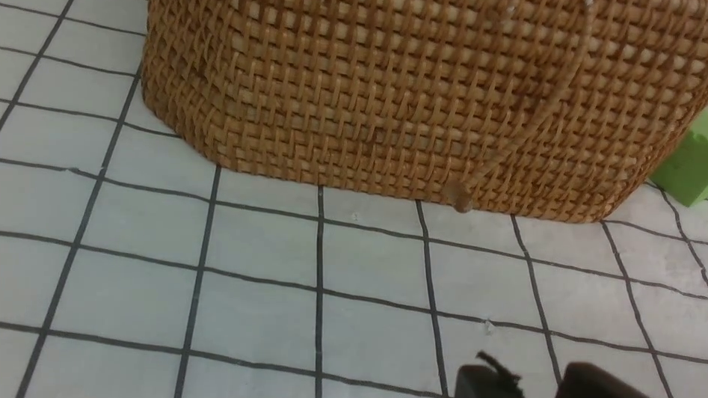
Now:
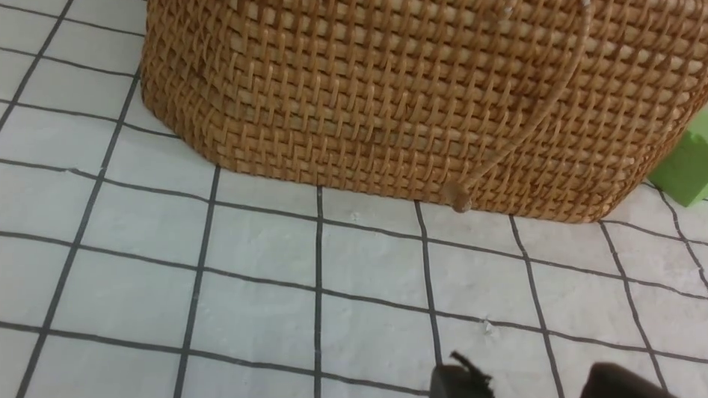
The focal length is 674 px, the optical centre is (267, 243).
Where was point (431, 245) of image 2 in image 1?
[433, 245]
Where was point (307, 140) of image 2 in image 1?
[308, 139]
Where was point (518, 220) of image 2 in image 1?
[520, 220]
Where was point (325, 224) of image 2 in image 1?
[326, 224]
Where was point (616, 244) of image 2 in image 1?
[618, 244]
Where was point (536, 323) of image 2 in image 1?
[538, 323]
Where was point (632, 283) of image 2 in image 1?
[633, 283]
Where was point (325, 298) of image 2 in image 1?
[326, 298]
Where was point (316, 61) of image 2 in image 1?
[317, 61]
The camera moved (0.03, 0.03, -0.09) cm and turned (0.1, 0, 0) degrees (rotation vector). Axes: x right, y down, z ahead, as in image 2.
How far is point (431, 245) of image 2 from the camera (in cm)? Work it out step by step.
In image 1: (433, 245)
Lens distortion: small
Without the rotation = (433, 245) rotated by (-0.1, 0, 0) degrees = (433, 246)
Parallax in x = 433 - 431 = 2 px, too small to triangulate
Depth: about 30.2 cm
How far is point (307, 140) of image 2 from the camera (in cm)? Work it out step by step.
In image 1: (308, 139)
Lens distortion: small
Without the rotation = (308, 139) rotated by (-0.1, 0, 0) degrees = (308, 140)
Parallax in x = 308 - 307 = 1 px, too small to triangulate
Depth: about 29.3 cm
